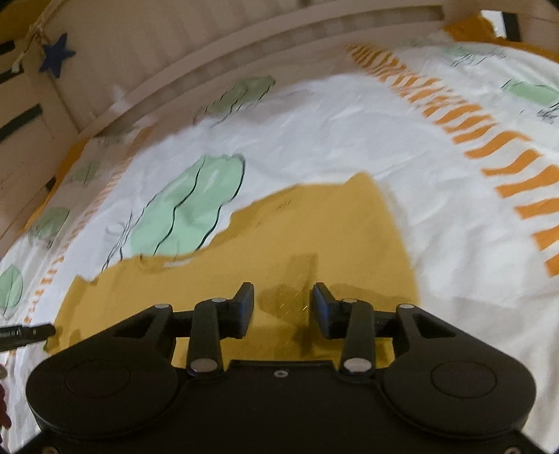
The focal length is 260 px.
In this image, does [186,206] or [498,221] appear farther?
[186,206]

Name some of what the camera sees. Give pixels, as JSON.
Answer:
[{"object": "dark blue star", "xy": [56, 52]}]

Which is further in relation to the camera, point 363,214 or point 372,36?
point 372,36

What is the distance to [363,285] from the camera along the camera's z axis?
14.7 centimetres

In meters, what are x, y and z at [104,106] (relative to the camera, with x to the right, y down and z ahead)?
(-0.826, -0.571, 0.910)

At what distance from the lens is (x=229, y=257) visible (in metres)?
0.214

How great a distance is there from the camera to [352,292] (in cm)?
14.7

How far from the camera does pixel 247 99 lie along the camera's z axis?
0.644 meters

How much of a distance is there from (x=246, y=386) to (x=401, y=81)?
52.3 centimetres

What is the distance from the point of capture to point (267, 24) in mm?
704

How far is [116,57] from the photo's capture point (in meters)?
0.770

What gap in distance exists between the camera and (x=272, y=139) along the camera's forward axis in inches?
15.21

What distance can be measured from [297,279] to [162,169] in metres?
0.479

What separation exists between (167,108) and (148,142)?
0.850 feet

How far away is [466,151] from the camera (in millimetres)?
201

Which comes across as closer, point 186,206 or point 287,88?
point 186,206

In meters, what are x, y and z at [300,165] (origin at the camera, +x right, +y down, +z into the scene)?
(0.020, -0.073, 0.291)

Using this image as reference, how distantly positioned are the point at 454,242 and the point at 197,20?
1.062 meters
